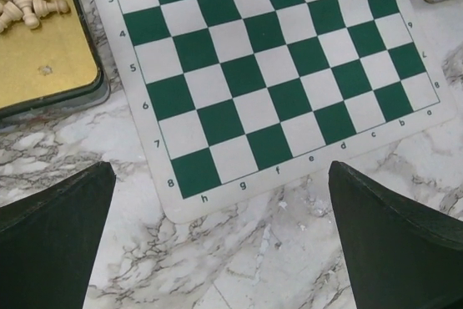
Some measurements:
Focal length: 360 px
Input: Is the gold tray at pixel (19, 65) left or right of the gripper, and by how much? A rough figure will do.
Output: left by 18 centimeters
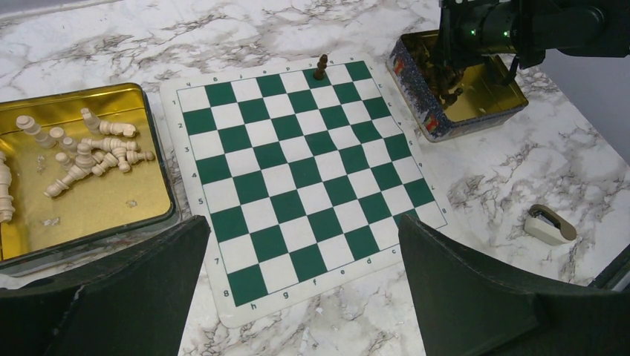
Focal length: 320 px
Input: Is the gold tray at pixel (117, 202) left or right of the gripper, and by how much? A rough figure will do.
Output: left by 22 centimeters
